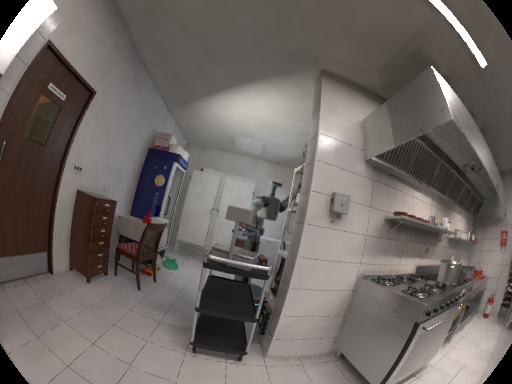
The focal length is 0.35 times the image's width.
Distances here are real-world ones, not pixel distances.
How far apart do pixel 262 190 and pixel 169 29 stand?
4268 millimetres

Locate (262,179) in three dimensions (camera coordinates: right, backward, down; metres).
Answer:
(0.181, -4.990, -0.349)

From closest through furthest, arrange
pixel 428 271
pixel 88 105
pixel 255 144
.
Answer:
pixel 88 105 < pixel 428 271 < pixel 255 144

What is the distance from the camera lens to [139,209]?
2.623 m

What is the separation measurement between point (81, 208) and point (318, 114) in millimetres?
2628

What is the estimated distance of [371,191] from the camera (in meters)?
1.401

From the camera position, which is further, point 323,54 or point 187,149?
point 187,149

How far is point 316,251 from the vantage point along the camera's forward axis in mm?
1270

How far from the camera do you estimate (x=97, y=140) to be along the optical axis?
1.483 m

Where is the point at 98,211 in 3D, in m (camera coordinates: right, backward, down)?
(-1.660, -1.367, 0.205)

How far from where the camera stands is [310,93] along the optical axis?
1.993 m

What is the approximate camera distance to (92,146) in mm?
1423

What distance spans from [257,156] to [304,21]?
3846 millimetres

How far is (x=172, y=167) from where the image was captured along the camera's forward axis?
280.4 centimetres

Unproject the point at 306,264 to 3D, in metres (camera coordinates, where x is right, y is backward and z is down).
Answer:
(0.383, -1.247, 0.550)

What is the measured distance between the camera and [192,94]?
8.158 feet

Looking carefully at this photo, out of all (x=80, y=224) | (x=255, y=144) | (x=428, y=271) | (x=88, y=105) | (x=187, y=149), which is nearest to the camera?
(x=88, y=105)

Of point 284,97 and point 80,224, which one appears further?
point 284,97

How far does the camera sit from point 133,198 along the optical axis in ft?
8.727

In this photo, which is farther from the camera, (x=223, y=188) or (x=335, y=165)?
(x=223, y=188)

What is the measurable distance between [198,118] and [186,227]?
7.801 feet

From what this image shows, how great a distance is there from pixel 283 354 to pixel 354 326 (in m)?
0.666

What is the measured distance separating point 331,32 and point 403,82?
0.969 metres
